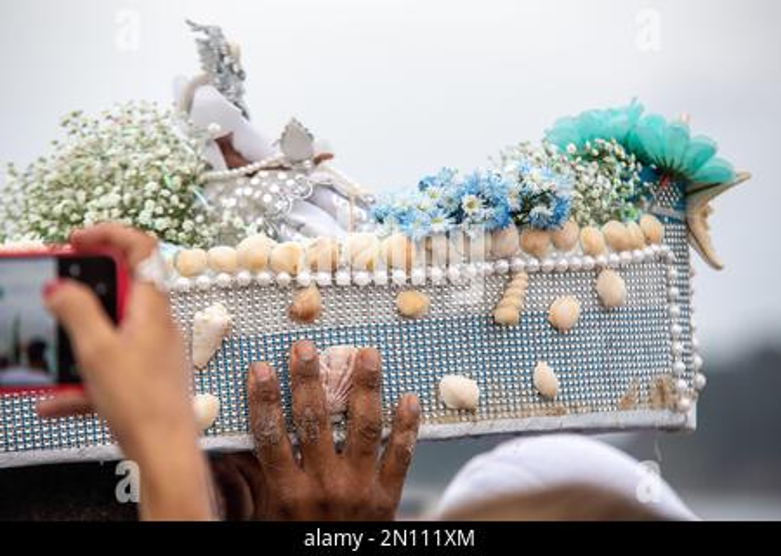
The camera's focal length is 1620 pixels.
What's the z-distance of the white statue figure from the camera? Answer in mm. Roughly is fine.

Estimated at 1190 mm.

